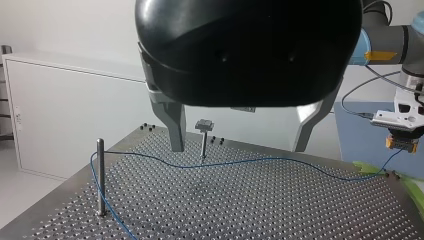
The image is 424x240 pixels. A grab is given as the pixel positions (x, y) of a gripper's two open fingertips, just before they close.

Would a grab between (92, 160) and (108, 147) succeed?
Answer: Yes

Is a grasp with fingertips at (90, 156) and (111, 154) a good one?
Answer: Yes

